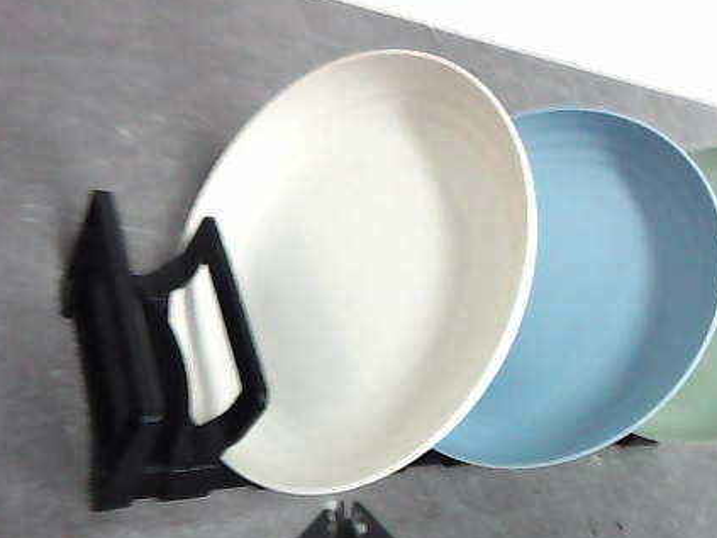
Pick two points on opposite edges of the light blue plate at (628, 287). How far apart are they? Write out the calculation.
Physical size ≈ 17.9 cm
Opposite edges: (558, 462), (638, 125)
Apparent size = √((638 − 558)² + (462 − 125)²) = 346 px
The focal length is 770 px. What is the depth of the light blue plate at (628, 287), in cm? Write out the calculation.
Distance from the camera = focal length × physical size / apparent size = 770 × 17.9 / 346 = 39.8 cm
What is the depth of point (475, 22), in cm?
78.9
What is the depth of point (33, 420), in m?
0.354
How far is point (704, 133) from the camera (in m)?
0.937
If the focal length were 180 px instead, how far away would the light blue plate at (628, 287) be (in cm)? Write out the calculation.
Distance from the camera = focal length × physical size / apparent size = 180 × 17.9 / 346 = 9.3 cm
